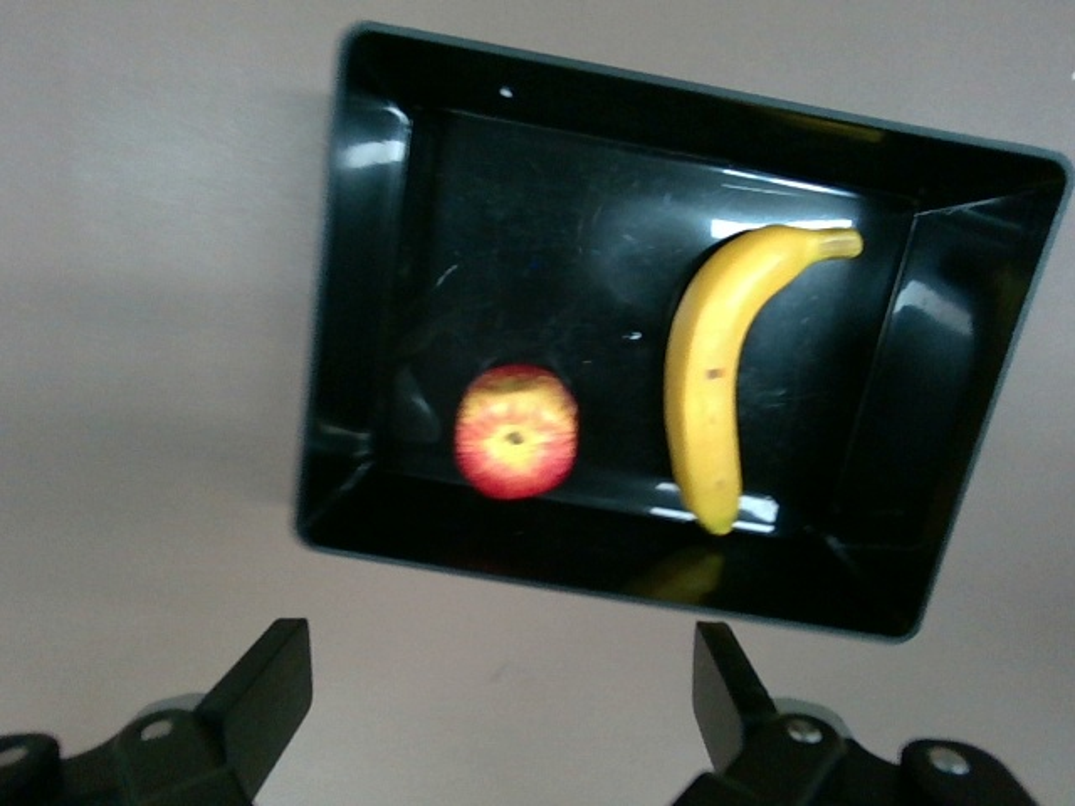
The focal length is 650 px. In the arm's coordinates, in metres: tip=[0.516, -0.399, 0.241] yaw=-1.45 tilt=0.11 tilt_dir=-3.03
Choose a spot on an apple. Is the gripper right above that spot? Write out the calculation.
Apple: at (516, 418)
Spot straight below the gripper: (523, 460)
Gap right in the image ≈ -0.003 m
Gap up in the image ≈ 0.023 m
Image right, in the arm's axes = (cos(yaw), sin(yaw)) = (cos(-1.45), sin(-1.45)) = (0.121, -0.993)
Image up, in the arm's axes = (-sin(yaw), cos(yaw)) = (0.993, 0.121)
Move = gap right · image right + gap up · image up = -0.003 · (0.121, -0.993) + 0.023 · (0.993, 0.121) = (0.022, 0.006) m
New position = tip + move = (0.516, -0.399) + (0.022, 0.006) = (0.538, -0.393) m
Distance to move = √(0.022² + 0.006²) = 0.023 m
Lined up (within 0.02 m)? 0.023 ≥ 0.02, so no
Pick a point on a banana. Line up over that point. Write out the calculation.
Banana: at (760, 261)
Spot straight below the gripper: (523, 460)
Gap right in the image ≈ 0.127 m
Gap up in the image ≈ 0.100 m
Image right, in the arm's axes = (cos(yaw), sin(yaw)) = (cos(-1.45), sin(-1.45)) = (0.121, -0.993)
Image up, in the arm's axes = (-sin(yaw), cos(yaw)) = (0.993, 0.121)
Move = gap right · image right + gap up · image up = 0.127 · (0.121, -0.993) + 0.100 · (0.993, 0.121) = (0.115, -0.114) m
New position = tip + move = (0.516, -0.399) + (0.115, -0.114) = (0.631, -0.513) m
Distance to move = √(0.115² + (-0.114)²) = 0.162 m
Lined up already (within 0.02 m)? 0.162 ≥ 0.02, so no
